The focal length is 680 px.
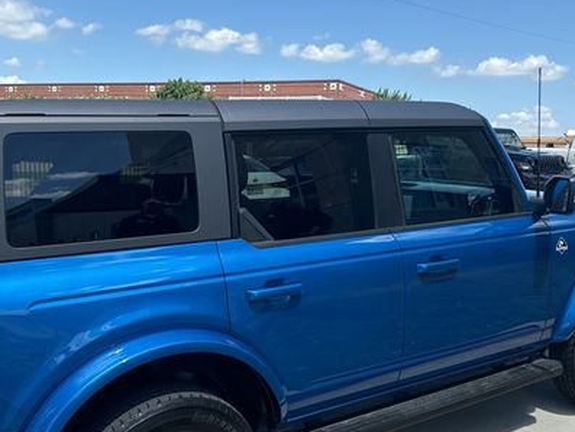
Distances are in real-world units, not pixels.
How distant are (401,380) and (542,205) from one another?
1.32m

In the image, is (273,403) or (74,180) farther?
(273,403)

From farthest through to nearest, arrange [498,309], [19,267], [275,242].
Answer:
1. [498,309]
2. [275,242]
3. [19,267]

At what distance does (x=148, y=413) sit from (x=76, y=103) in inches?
47.1

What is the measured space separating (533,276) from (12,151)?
9.31ft

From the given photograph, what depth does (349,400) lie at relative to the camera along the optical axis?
3256 mm

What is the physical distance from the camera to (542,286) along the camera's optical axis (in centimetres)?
394

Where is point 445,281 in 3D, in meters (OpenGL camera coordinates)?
(0.78, -0.33, -3.45)

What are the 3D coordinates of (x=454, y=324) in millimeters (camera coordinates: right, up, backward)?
(845, -551, -3520)

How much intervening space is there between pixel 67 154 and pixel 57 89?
67360mm

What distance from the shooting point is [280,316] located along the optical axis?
112 inches

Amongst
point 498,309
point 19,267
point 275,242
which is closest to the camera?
point 19,267

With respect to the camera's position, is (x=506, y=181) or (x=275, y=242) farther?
(x=506, y=181)

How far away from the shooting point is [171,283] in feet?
8.35

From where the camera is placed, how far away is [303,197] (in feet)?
10.1

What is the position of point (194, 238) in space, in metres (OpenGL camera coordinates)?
(-0.37, -0.09, -2.71)

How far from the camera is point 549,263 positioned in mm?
3970

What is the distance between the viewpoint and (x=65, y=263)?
238 centimetres

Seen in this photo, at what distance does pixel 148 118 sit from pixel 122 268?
0.61 metres

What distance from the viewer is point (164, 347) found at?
2467 mm

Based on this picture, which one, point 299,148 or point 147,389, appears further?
point 299,148

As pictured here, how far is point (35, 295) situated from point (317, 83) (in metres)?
59.0

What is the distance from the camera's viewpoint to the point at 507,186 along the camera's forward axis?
390 cm
